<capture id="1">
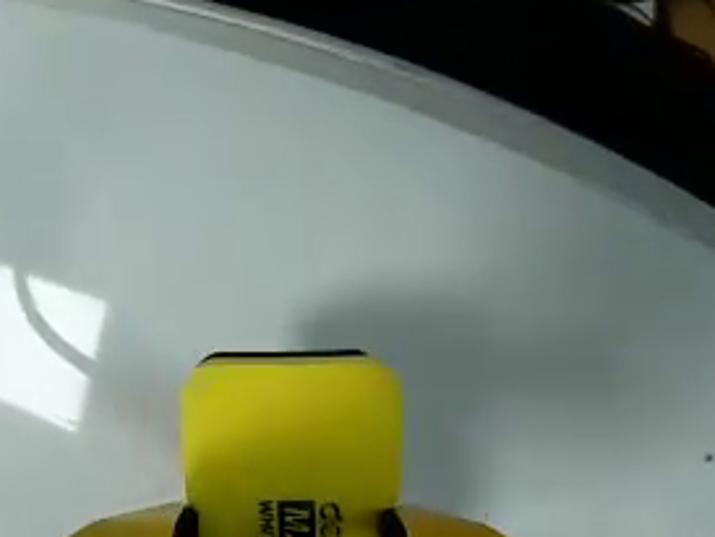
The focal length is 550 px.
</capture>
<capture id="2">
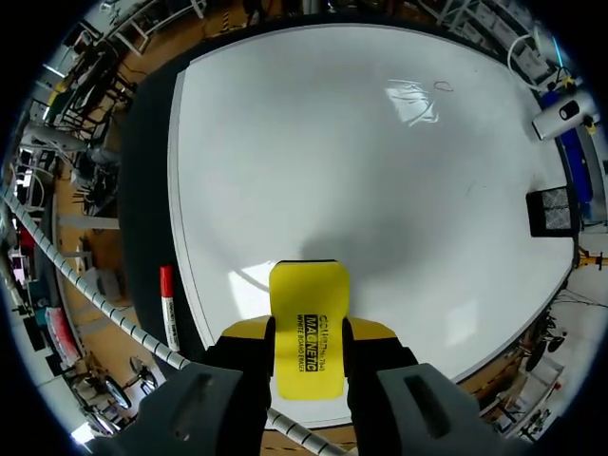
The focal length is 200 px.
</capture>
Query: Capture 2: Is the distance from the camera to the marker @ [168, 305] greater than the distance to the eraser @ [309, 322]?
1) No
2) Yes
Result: 2) Yes
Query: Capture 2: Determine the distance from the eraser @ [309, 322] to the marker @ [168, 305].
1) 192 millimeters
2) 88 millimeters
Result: 1) 192 millimeters
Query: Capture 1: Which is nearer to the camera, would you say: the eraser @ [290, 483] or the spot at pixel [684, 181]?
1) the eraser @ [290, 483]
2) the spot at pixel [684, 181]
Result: 1) the eraser @ [290, 483]
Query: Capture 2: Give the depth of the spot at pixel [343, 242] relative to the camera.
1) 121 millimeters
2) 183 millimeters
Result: 2) 183 millimeters
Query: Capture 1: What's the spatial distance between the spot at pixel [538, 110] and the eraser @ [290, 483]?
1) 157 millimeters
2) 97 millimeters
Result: 1) 157 millimeters
